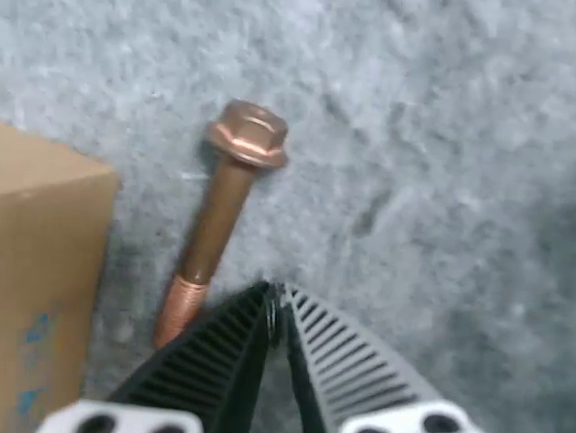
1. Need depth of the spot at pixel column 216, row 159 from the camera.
roughly 11.5 cm
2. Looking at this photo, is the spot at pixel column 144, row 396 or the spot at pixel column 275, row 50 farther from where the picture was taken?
the spot at pixel column 275, row 50
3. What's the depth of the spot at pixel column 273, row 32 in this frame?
roughly 10.4 cm
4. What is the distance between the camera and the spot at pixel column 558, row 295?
roughly 10.5 cm
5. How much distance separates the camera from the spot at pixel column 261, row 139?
roughly 10.0 cm
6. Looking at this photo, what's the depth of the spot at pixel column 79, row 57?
roughly 11.7 cm
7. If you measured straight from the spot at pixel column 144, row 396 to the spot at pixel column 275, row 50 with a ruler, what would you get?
roughly 8.0 cm
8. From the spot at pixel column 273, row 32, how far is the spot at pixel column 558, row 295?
roughly 9.3 cm
